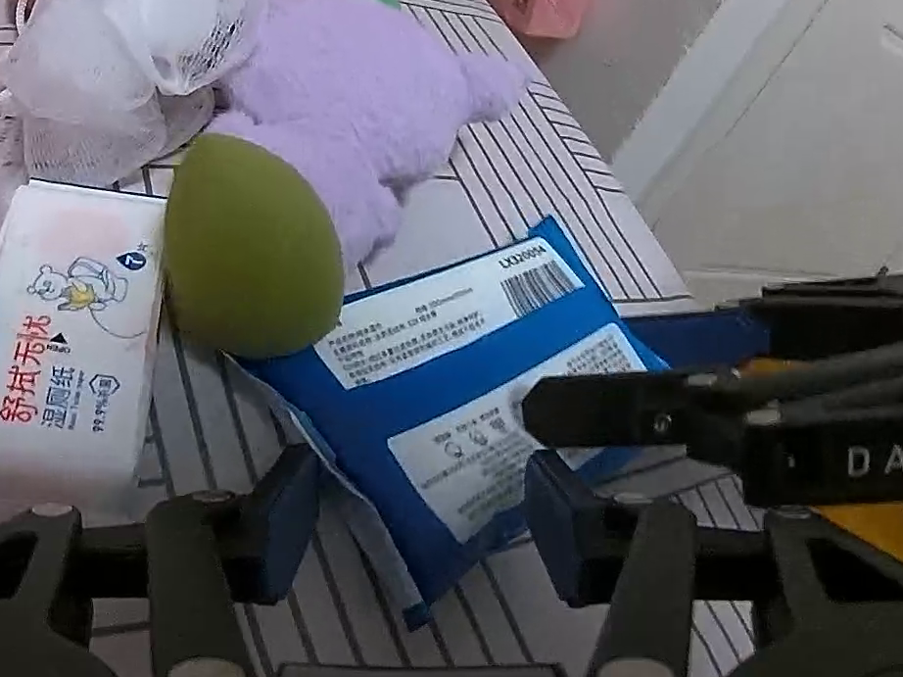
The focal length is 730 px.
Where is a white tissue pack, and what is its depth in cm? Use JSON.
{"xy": [56, 358], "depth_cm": 13.8}
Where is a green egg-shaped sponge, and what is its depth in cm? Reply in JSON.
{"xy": [252, 250], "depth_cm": 14.9}
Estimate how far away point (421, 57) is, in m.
0.219
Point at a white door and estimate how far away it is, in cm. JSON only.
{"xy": [898, 34], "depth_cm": 78.5}
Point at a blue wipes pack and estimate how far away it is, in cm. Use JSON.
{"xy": [457, 377], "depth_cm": 18.4}
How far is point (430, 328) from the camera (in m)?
0.190
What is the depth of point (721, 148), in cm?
88.0
